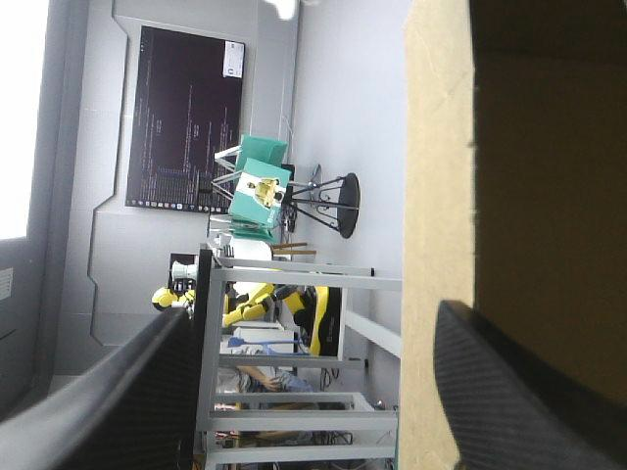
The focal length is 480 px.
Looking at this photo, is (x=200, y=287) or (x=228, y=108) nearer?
(x=200, y=287)

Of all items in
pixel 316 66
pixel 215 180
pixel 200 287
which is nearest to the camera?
pixel 200 287

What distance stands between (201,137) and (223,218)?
2.647 m

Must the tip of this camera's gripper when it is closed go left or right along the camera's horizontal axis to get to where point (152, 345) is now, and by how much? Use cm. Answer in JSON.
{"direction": "left", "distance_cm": 3.2}

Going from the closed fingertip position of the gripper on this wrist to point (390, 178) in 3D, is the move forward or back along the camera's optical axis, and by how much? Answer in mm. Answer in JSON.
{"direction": "forward", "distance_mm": 2851}

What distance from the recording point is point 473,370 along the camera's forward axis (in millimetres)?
95

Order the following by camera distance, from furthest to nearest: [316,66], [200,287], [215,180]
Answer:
[316,66] → [215,180] → [200,287]

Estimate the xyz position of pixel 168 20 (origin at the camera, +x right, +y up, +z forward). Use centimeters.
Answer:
(-167.2, 227.7, 581.1)

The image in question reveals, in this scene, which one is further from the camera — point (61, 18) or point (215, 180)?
point (61, 18)

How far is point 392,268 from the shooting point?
2.853 metres

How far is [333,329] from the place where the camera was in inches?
142.61

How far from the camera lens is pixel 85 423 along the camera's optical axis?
2.75 inches

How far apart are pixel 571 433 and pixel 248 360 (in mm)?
3165

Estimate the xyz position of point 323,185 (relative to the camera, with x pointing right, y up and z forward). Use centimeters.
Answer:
(12.9, 23.2, 439.7)

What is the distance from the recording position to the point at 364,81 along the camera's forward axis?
11.702 ft

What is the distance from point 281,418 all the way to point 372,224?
5.092ft

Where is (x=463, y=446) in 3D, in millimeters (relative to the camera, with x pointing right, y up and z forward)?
(32, -49, 102)

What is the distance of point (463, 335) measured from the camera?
0.099 meters

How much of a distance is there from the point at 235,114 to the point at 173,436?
608.1 centimetres

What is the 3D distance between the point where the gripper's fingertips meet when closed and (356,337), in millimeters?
3352

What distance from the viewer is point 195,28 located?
5859 mm

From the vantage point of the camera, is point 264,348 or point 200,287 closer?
point 200,287

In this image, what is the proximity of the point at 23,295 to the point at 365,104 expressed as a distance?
3959 millimetres

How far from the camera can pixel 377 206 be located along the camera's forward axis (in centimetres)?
316.4

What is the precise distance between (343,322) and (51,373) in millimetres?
4007

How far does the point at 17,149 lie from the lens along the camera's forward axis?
15.031ft

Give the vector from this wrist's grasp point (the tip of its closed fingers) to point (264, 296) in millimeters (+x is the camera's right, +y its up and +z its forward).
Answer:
(-330, -585, 3378)
